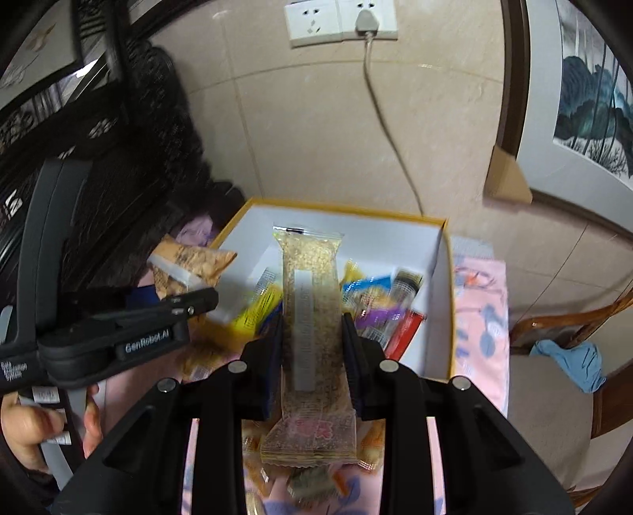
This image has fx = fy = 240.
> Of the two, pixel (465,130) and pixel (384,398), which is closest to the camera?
pixel (384,398)
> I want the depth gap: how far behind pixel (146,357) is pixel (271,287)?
11.7 in
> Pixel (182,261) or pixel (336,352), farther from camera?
pixel (182,261)
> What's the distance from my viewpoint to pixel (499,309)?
12.5 in
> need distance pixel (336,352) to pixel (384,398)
1.8 in
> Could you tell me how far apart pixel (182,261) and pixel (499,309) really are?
17.6 in
